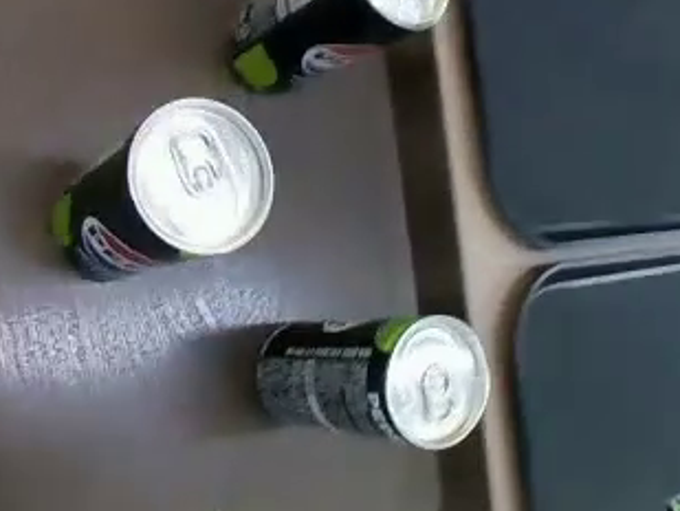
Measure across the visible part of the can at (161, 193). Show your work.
True size ~ 4.7 cm
Edges: (119, 147), (216, 255)
Size in pixels = sqrt((216 - 119)**2 + (255 - 147)**2) = 145 px
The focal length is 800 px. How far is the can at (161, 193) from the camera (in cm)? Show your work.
Depth = focal length * true size / size in pixels = 800 * 4.7 / 145 = 25.9 cm
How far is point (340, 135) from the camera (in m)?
0.432
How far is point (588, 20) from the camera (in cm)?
59.1
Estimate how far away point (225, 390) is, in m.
0.379
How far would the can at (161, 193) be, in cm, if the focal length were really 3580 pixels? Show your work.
Depth = focal length * true size / size in pixels = 3580 * 4.7 / 145 = 116.0 cm
